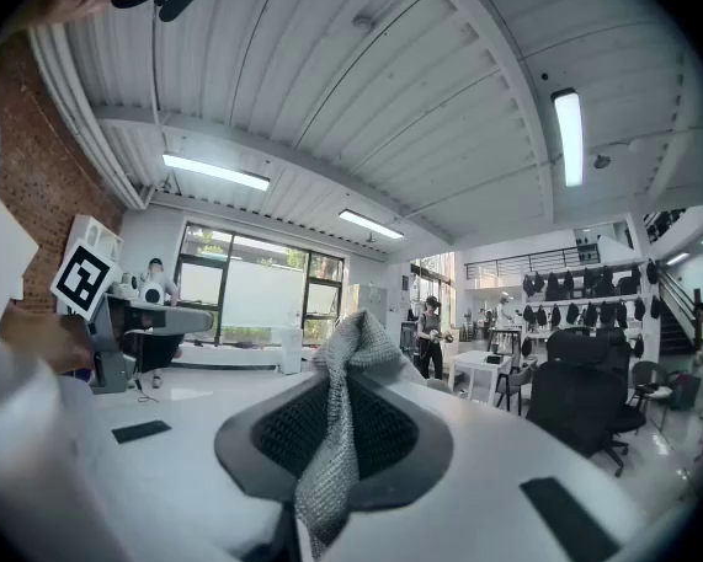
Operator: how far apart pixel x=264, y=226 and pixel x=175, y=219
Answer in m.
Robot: 1.718 meters
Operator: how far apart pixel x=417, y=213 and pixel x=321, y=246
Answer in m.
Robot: 2.268 meters
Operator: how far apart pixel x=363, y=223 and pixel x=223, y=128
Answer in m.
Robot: 2.065 meters
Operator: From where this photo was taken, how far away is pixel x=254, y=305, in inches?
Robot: 134.9 inches
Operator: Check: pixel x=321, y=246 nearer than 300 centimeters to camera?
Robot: no
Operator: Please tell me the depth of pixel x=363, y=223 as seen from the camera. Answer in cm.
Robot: 263.1 centimeters
